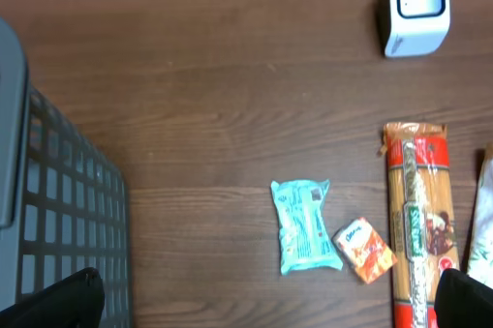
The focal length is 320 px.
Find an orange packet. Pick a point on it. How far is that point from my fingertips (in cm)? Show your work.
Where the fingertips would meet: pixel (261, 285), depth ≈ 9.5 cm
Orange packet: pixel (363, 247), depth ≈ 41.7 cm
Ahead = object depth - fingertip depth = 41.7 - 9.5 = 32.2 cm
Right of the fingertips ≈ 13.2 cm
Down from the fingertips ≈ 6.3 cm
Straight-line distance = √(ahead² + right² + down²) = √(32.2² + 13.2² + 6.3²) = 35.4 cm
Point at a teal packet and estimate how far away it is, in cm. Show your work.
Position in the image: (298, 194)
Opposite edges: (301, 180), (311, 267)
Span in the image = √((311 - 301)² + (267 - 180)²) = 88 px
True span ≈ 12.3 cm
Depth = focal length × true span / span in the image = 320 × 12.3 / 88 = 44.7 cm
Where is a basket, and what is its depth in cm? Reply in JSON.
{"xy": [41, 190], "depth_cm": 24.3}
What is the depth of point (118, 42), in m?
0.550
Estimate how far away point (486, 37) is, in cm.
53.0
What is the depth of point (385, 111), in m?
0.498
